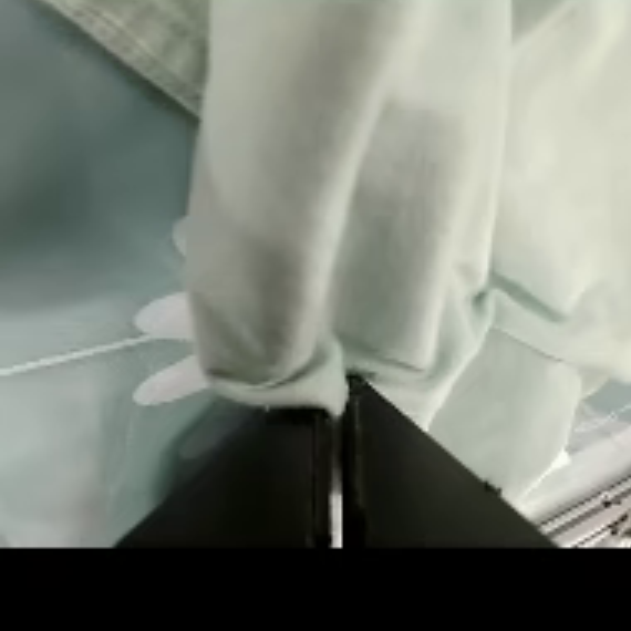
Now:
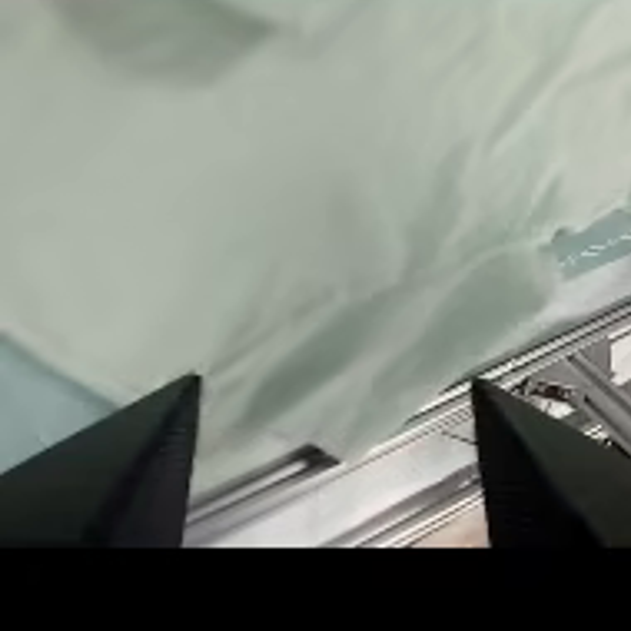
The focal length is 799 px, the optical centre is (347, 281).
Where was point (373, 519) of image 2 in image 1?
out of view
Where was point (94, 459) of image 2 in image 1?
on the gripper
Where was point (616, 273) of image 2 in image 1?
out of view
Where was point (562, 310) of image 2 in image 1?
out of view
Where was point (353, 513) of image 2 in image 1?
out of view
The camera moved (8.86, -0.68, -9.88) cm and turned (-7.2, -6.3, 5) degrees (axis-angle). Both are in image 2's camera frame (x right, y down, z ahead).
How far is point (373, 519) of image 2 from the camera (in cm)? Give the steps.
In image 1: out of view, so can't triangulate
Estimated depth ~ 50.5 cm
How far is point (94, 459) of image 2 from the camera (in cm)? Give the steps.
In image 1: it moves with the camera, so can't triangulate
Estimated depth ~ 8.6 cm
